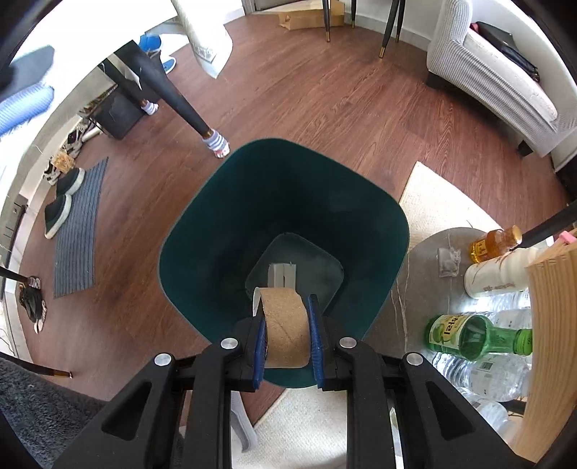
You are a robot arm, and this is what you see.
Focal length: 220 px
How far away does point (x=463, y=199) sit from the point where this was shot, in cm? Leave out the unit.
48.7
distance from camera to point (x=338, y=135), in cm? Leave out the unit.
57.6
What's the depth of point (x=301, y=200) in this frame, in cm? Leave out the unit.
34.7
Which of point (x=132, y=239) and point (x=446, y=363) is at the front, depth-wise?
point (x=446, y=363)
